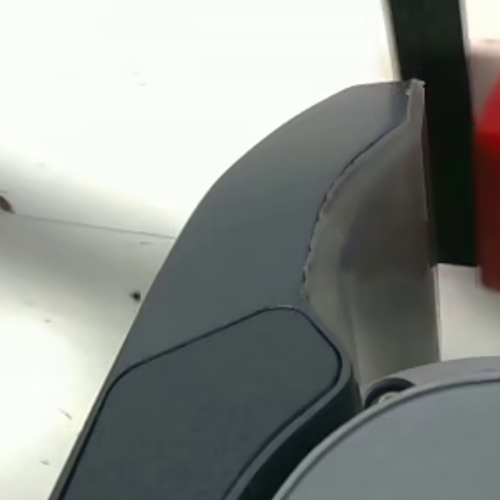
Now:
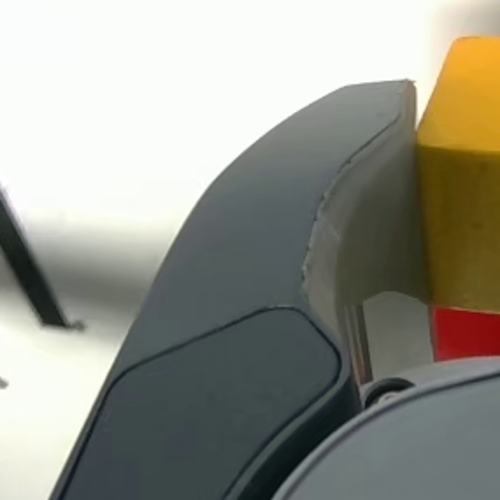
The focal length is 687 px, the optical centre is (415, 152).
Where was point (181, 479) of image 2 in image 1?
on the gripper
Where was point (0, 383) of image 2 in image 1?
out of view
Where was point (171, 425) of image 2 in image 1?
on the gripper
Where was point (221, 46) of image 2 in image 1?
out of view
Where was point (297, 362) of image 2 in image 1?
on the gripper
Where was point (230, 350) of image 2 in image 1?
on the gripper
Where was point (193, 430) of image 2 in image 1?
on the gripper
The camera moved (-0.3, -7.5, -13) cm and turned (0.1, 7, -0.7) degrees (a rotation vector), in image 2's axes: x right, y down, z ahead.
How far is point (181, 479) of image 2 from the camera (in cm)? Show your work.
In image 1: it moves with the camera, so can't triangulate
Depth ≈ 6.0 cm
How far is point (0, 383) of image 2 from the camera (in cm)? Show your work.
In image 1: out of view, so can't triangulate
Depth ≈ 41.4 cm
